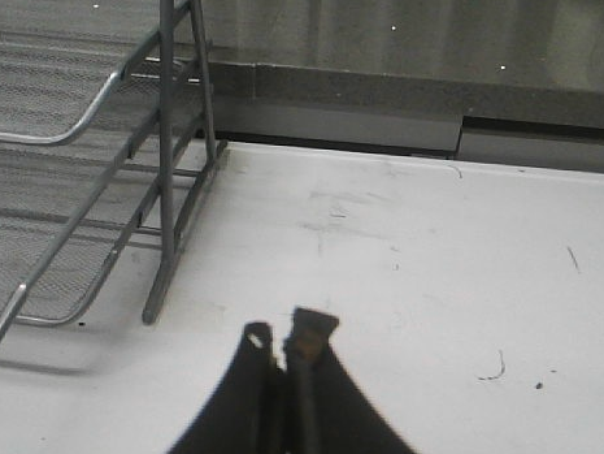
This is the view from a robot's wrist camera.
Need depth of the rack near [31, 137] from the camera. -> 0.365 m.
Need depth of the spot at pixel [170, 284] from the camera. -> 0.508 m.
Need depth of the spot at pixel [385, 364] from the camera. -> 0.455 m.
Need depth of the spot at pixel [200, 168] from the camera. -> 0.645 m.
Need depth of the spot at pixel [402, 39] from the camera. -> 0.743 m.
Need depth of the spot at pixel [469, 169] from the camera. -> 0.691 m.
